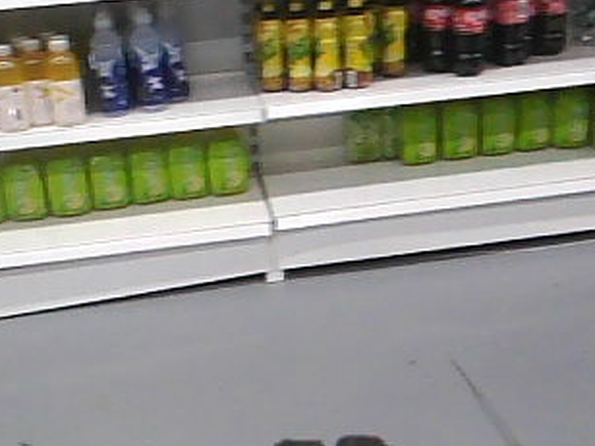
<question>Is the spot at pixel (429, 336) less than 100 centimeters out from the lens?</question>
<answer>No.</answer>
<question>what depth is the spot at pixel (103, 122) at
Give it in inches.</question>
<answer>It's roughly 87.5 inches from the lens.</answer>
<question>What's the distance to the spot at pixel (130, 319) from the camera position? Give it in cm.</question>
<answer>Close to 221.5 centimeters.</answer>
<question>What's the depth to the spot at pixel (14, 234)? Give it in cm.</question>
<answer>233.1 centimeters from the camera.</answer>
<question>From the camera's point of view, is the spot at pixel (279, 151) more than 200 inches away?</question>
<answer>No.</answer>
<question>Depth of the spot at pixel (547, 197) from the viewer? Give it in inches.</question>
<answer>Approximately 93.3 inches.</answer>
